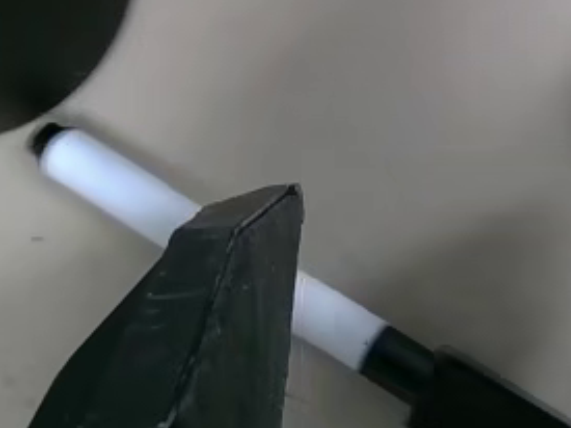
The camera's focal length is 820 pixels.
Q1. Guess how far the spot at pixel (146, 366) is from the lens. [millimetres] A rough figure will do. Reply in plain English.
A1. The depth of the spot at pixel (146, 366) is 70 mm.

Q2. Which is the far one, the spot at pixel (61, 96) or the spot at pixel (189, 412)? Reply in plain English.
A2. When the spot at pixel (61, 96) and the spot at pixel (189, 412) are compared by camera distance, the farther is the spot at pixel (61, 96).

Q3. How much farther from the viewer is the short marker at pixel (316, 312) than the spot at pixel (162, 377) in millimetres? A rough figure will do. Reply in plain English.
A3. The camera's distance to the short marker at pixel (316, 312) is greater than its distance to the spot at pixel (162, 377) by 70 mm.

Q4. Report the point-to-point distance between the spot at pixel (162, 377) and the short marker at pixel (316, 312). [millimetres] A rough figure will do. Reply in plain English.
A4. The Euclidean distance from the spot at pixel (162, 377) to the short marker at pixel (316, 312) measures 72 mm.

